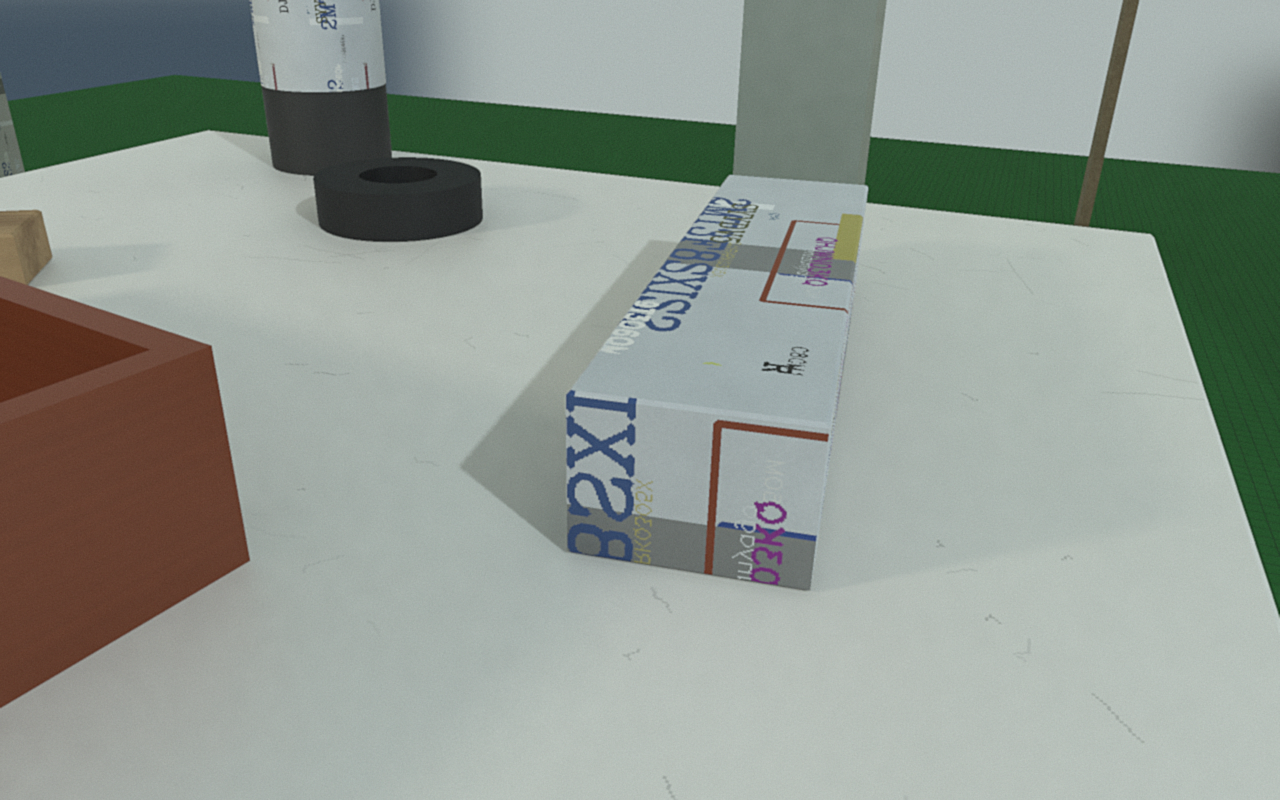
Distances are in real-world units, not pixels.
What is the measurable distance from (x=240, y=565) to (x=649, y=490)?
0.081 metres

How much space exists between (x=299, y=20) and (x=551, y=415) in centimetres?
30.0

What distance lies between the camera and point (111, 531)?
0.166m

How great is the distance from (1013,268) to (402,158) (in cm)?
26.2

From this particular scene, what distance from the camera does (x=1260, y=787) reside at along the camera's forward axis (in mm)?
148

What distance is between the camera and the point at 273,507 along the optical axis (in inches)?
8.34

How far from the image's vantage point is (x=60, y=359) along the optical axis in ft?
0.623

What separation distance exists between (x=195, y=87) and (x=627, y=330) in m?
6.051

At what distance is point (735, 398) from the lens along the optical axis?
0.182 m

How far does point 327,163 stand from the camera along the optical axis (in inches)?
19.04

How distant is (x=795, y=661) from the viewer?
0.171m

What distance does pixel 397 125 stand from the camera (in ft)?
15.042

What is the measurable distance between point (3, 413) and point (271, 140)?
37.6 cm

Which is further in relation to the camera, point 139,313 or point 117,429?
point 139,313

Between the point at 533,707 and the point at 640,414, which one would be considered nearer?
the point at 533,707

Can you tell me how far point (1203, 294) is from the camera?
8.709 ft

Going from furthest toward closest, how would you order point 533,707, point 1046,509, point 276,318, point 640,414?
point 276,318 → point 1046,509 → point 640,414 → point 533,707

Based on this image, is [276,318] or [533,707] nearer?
[533,707]

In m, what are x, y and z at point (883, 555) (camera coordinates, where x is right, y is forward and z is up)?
(0.050, 0.201, -0.032)

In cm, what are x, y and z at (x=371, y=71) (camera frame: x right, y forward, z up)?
(-13.1, 48.1, 16.0)

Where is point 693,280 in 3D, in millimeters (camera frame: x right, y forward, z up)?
(13, 242, 29)

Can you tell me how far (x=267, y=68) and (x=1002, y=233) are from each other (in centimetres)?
34.7

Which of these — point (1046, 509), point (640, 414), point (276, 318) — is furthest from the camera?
point (276, 318)
